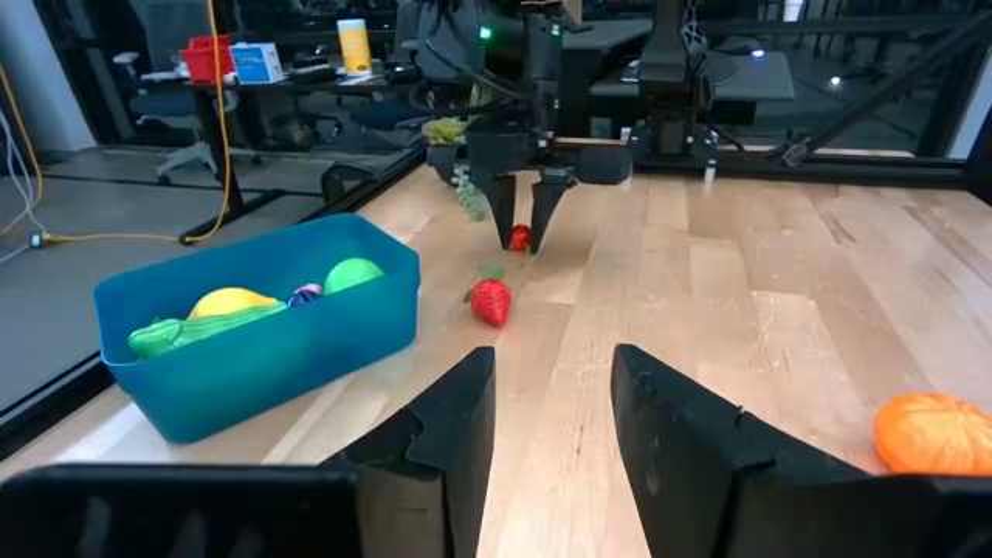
Suppose the robot is aiming for the blue tupperware but is positioned above the small red fruit at pixel 521,231 by mistake. To fix this, should it move left or right?
A. left B. right
A. left

Should the gripper head left in the camera's view if it wants to get sideways closer to the blue tupperware?
A. yes B. no
A. yes

Calling sorted(objects, key=lambda o: o.y) on pixel coordinates with y pointing down, which is last, the small red fruit at pixel 521,231 or the blue tupperware?
A. the small red fruit B. the blue tupperware
B. the blue tupperware

If this scene were split into depth-ordered layers for compositing, would the layer for the small red fruit at pixel 521,231 sit below the layer for the blue tupperware?
A. no B. yes
B. yes

If the two objects were actually the same size, which would look smaller in the image, the blue tupperware or the small red fruit at pixel 521,231?
A. the small red fruit B. the blue tupperware
A. the small red fruit

